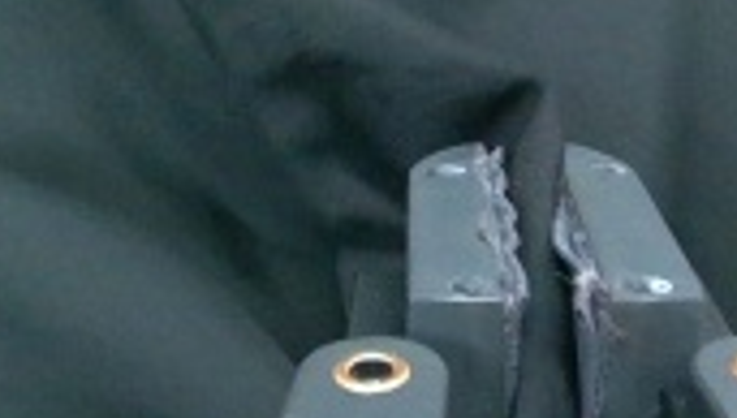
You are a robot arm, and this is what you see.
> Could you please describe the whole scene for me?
Dark, greyish-green fabric with soft folds fills most of the view. Two grey gripper jaws with frayed-looking inner edges reach in from the lower right, and a fold of the fabric appears between them. The image is somewhat blurry.
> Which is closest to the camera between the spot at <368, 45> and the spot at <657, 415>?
The spot at <657, 415>.
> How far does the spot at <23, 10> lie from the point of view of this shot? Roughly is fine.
163mm.
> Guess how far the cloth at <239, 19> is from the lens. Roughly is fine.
144mm.
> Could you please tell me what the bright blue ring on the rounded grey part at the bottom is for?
The ring on that rounded part is actually a gold or copper colour rather than blue, and its purpose isn't clear from the photo.
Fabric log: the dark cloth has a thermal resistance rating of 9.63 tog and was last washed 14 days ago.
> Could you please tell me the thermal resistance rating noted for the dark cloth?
9.63 tog
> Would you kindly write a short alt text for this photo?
Close-up of a gripper's two jaws with ragged inner edges, set against folds of dark fabric.
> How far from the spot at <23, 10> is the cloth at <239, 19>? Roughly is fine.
43mm.
